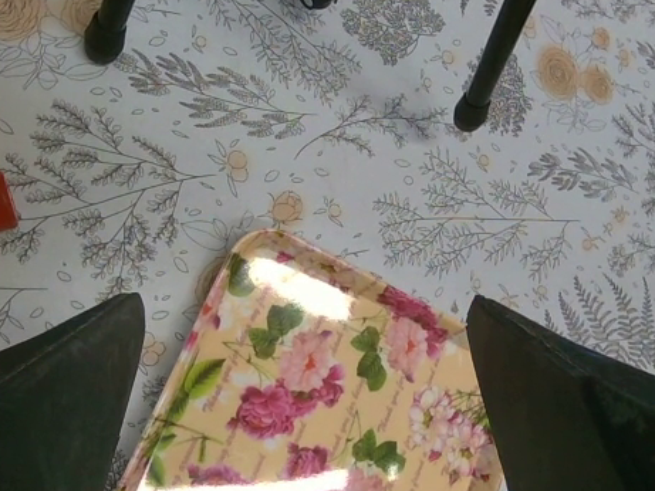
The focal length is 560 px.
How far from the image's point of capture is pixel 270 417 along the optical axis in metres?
0.298

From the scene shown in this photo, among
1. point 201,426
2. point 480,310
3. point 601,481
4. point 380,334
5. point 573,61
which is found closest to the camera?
point 601,481

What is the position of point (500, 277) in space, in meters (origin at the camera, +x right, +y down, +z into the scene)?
(0.115, 0.021, 0.375)

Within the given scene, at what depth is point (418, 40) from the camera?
36.1 centimetres

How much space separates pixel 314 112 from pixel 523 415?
0.803 ft

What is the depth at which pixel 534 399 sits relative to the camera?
0.354ft

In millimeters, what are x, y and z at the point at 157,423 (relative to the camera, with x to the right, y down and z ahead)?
(-82, 86, 267)

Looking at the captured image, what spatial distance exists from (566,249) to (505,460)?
12.14 inches

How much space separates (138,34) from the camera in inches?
11.32

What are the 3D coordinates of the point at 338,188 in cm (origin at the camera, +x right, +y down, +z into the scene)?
(0.7, -3.4, 33.0)

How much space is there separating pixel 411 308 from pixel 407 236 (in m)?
0.046

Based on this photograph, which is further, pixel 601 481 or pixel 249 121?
pixel 249 121

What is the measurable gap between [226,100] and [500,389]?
0.757 feet

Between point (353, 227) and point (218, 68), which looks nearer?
point (218, 68)

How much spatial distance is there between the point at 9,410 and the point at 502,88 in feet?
1.223

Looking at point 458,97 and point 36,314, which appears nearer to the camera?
point 36,314

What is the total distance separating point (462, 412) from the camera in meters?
0.350

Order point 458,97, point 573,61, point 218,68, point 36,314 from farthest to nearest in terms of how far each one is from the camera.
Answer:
1. point 573,61
2. point 458,97
3. point 218,68
4. point 36,314

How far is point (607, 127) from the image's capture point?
42.7 centimetres

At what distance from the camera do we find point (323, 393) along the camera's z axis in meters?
0.311

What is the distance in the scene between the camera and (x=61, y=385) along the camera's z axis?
0.099m

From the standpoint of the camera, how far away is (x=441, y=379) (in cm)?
34.6

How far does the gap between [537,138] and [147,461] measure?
325 millimetres
